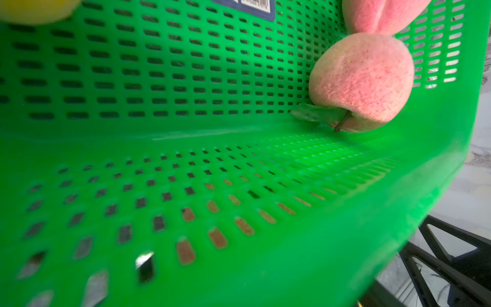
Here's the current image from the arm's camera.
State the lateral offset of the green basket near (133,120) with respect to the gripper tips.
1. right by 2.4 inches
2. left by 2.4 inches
2. left by 2.4 inches
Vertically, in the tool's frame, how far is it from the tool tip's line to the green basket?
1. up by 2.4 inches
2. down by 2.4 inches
1. up by 2.4 inches
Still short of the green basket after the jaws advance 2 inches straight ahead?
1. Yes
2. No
2. No
